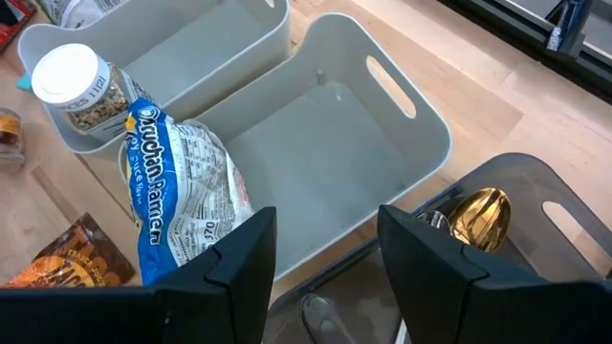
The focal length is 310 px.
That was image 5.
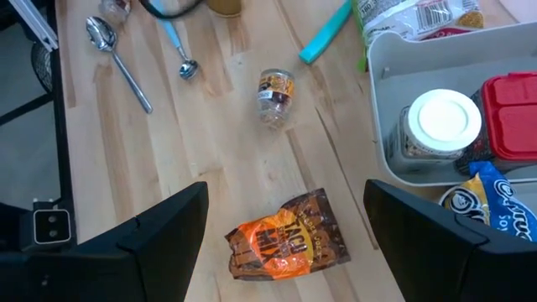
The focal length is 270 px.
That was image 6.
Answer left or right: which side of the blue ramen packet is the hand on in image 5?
Right
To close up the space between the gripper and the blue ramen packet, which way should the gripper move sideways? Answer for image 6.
Right
